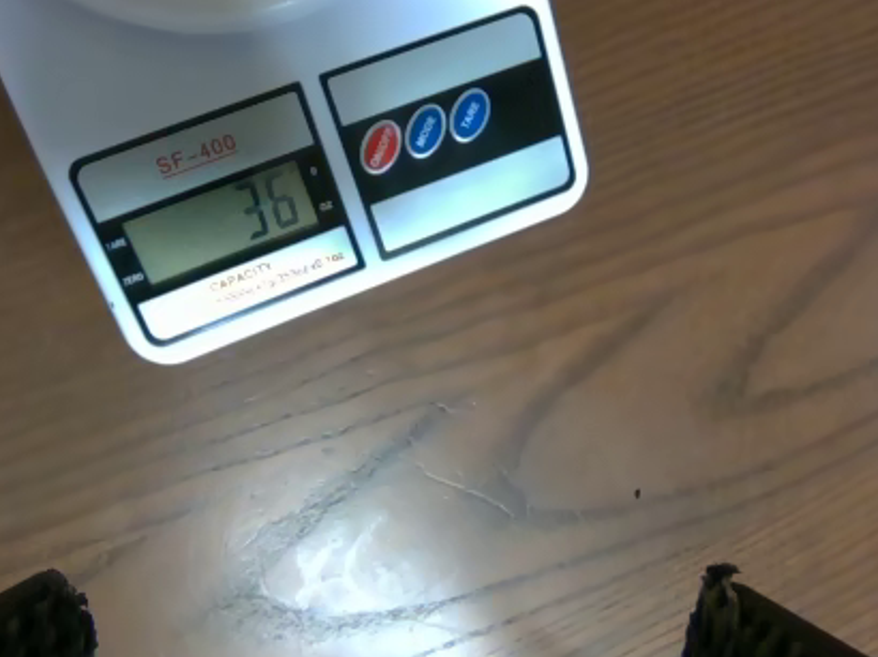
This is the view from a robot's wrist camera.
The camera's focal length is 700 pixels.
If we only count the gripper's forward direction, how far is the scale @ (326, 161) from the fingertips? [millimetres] About 136 mm
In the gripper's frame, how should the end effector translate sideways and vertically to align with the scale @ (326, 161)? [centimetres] 1.9 cm to the left, 4.0 cm up
